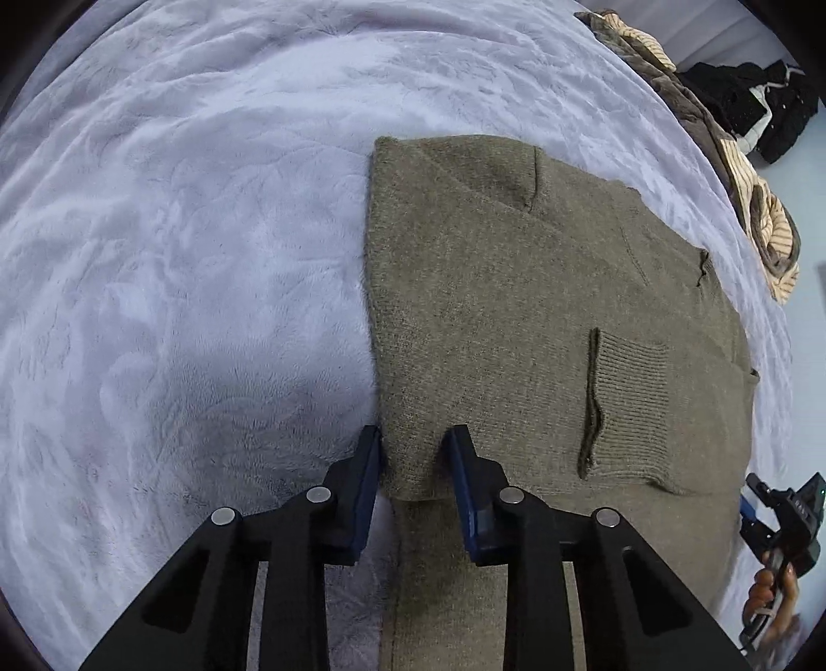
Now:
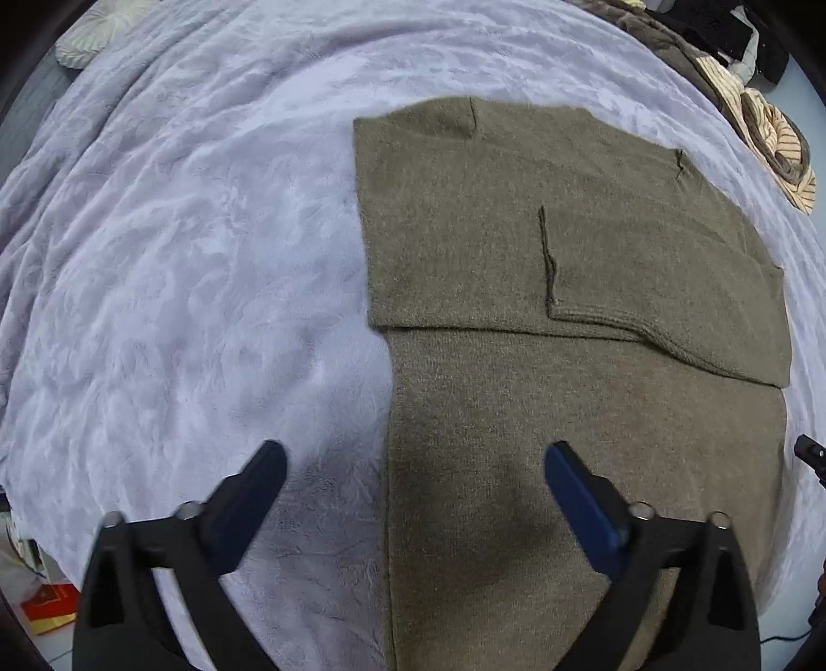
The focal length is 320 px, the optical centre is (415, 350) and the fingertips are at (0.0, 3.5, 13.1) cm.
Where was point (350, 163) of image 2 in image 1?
[359, 206]
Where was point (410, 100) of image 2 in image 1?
[453, 125]
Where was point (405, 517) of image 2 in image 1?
out of view
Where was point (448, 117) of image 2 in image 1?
[505, 171]
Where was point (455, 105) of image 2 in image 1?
[516, 155]
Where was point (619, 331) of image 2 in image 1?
[635, 480]
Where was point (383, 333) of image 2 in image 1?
[396, 504]
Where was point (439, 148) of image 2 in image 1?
[486, 216]
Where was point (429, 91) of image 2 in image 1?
[477, 117]
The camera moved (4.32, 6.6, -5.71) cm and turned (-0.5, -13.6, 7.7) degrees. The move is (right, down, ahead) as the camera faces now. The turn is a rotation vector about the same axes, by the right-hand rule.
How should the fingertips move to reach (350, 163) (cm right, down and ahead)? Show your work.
In image 1: (359, 206)
Lens distortion: too large to triangulate
Estimated depth ≈ 19.0 cm
Right of the camera ≈ -4.5 cm
Down from the camera ≈ -12.9 cm
From the fingertips = (right, down, depth) - fingertips = (-4.5, -12.9, 19.0) - (0.0, 3.5, 13.1) = (-4.5, -16.4, 5.9) cm
Would the fingertips close on that exact spot? no
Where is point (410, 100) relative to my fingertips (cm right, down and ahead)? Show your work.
In image 1: (453, 125)
Lens distortion: noticeable, but triangulation still works here
Corrected for the turn = (453, 125) rotated by (0.5, 13.6, -7.7) degrees = (501, 102)
Parallax in x = 501 - 410 = 91 px
Pixels from centre = 501 - 415 = 86 px
Depth = (focal length * move right - pixels from centre * move ahead) / parallax = (320 * 4.32 - 86 * (-5.71)) / 91 = (1382.4 - (-491.06)) / 91 = 1873.46 / 91 = 20.6 cm
Right of the camera ≈ -0.5 cm
Down from the camera ≈ -20.8 cm
From the fingertips = (right, down, depth) - fingertips = (-0.5, -20.8, 20.6) - (0.0, 3.5, 13.1) = (-0.5, -24.3, 7.5) cm
Would the fingertips close on that exact spot? no
